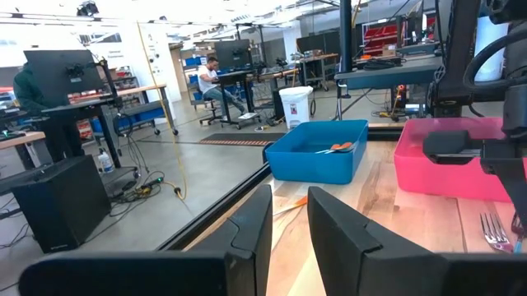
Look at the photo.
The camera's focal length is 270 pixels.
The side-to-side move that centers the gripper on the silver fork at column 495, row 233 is 27.9 centimetres to the right.
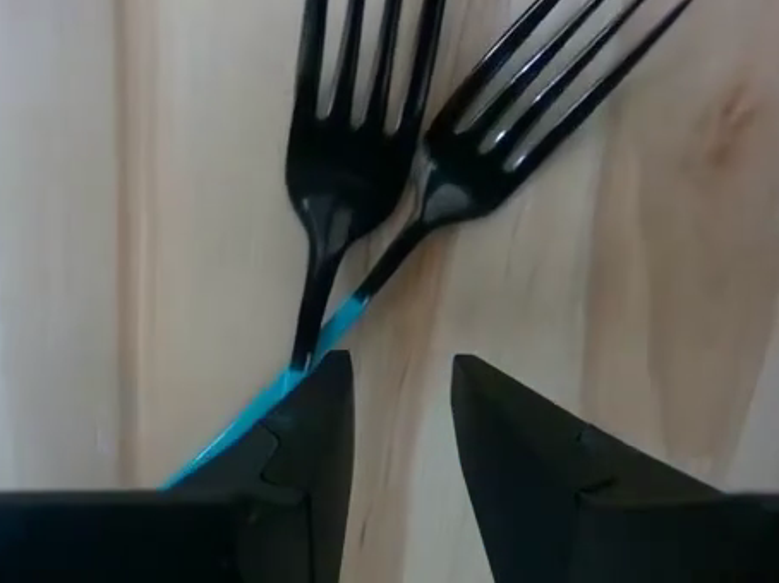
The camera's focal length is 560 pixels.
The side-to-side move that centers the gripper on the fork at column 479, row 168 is 1.5 centimetres to the right.
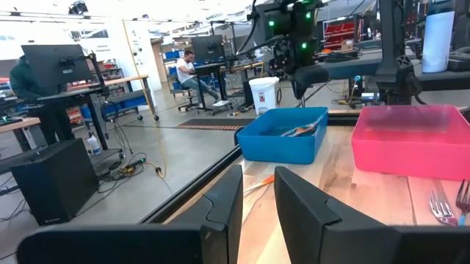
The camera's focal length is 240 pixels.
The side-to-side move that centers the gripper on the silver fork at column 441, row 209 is 27.8 centimetres to the right.
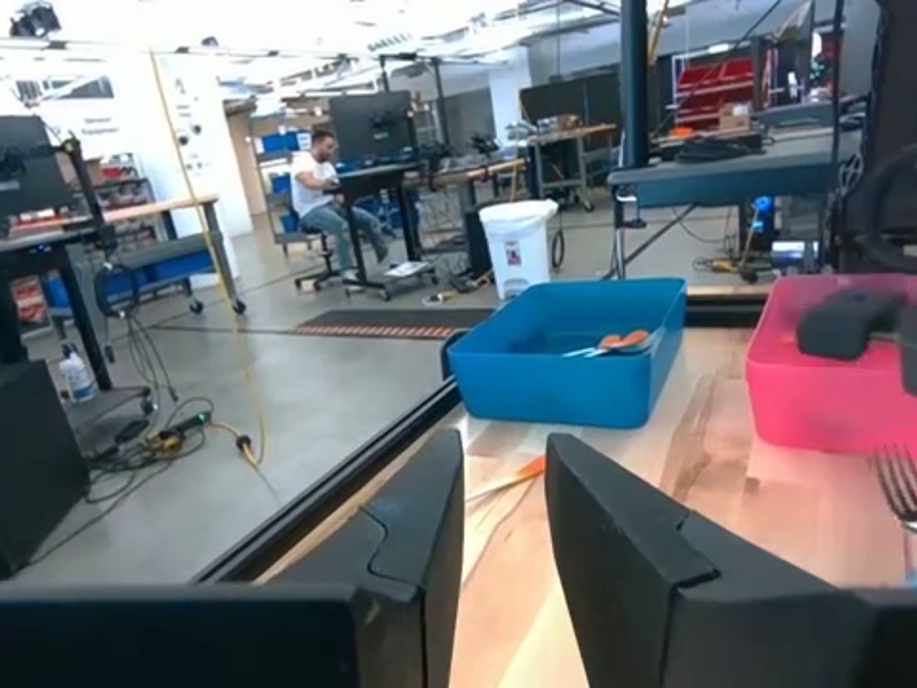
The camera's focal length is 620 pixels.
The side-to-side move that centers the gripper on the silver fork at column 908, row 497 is 27.3 centimetres to the right.
